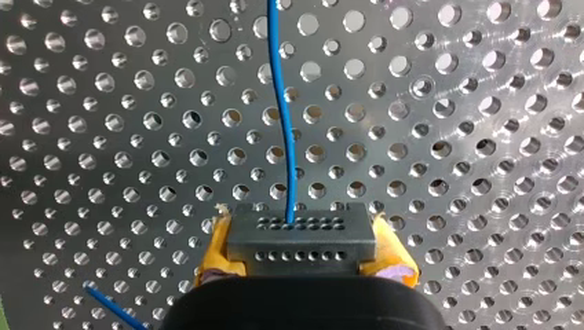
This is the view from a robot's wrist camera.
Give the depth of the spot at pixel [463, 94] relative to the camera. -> 19.0 cm.
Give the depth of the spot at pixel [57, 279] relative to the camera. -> 25.2 cm.
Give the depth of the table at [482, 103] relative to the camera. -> 19.0 cm.
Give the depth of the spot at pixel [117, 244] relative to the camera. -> 23.9 cm.
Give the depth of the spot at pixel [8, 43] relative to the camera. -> 19.9 cm.
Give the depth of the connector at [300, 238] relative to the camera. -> 11.5 cm.
